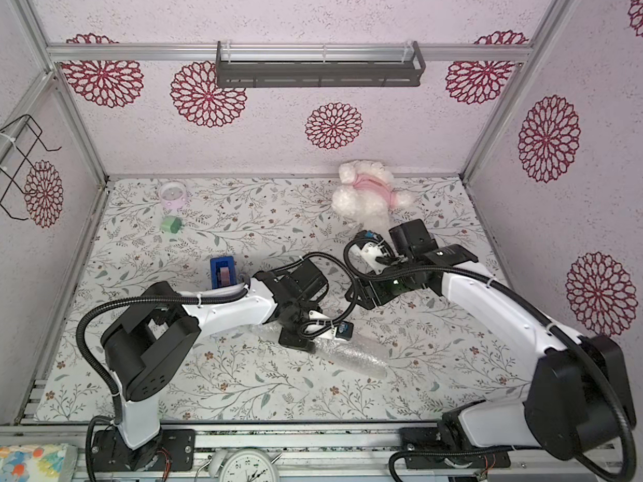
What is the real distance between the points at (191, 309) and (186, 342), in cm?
5.0
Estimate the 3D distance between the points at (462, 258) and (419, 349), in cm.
36.8
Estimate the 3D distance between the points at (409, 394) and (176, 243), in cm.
68.3
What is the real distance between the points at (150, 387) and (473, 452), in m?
0.542
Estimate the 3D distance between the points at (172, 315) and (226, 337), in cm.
42.1
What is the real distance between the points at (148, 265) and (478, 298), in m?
0.790
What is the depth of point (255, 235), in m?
1.097
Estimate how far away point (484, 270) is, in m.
0.579
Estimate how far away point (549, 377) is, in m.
0.427
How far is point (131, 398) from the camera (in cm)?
47.4
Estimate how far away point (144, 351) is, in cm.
48.2
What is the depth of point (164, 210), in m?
1.155
